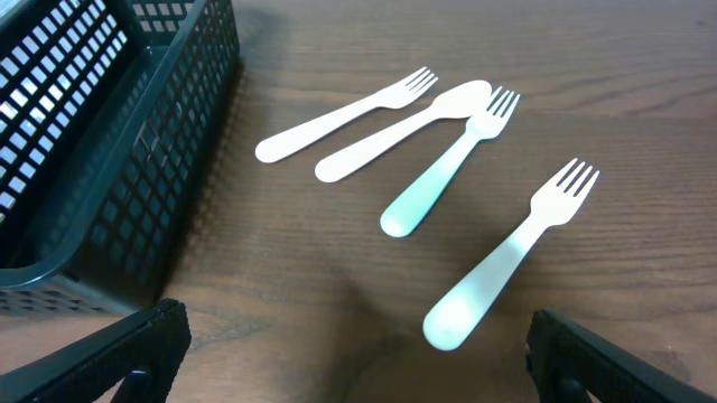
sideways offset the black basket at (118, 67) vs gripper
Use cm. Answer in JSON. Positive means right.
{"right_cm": -21.5}

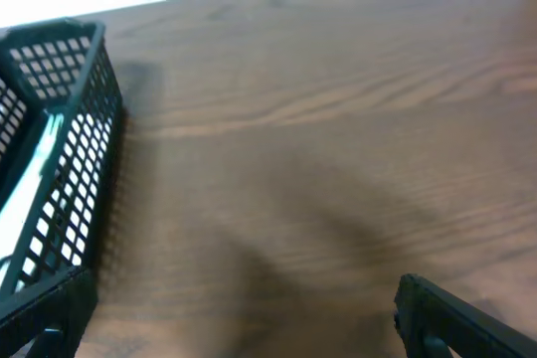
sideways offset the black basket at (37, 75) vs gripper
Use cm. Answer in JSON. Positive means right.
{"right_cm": -21.8}

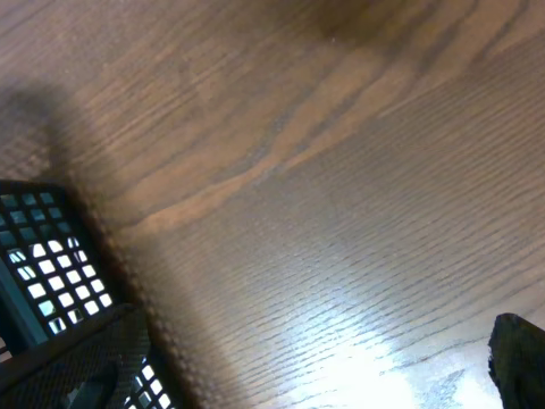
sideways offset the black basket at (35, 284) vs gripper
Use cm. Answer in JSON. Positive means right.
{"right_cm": -16.8}

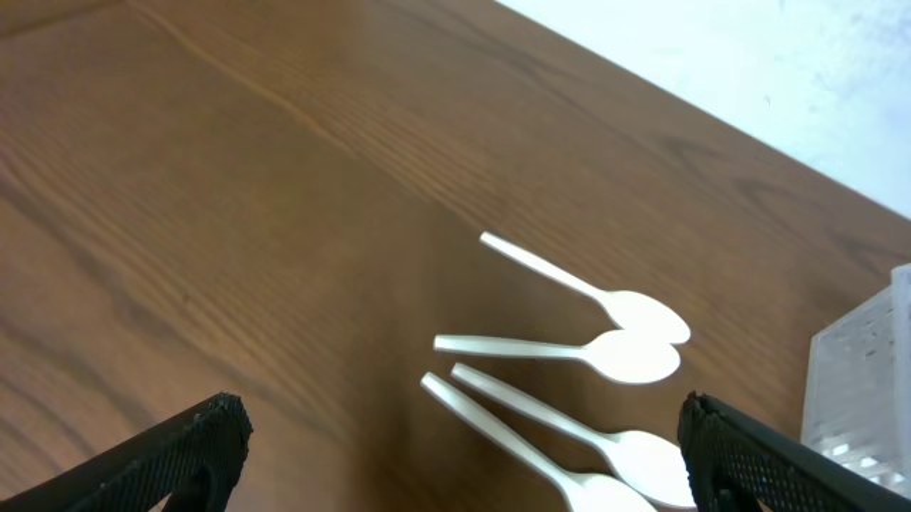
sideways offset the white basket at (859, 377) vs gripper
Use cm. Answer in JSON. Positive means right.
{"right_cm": 25.5}

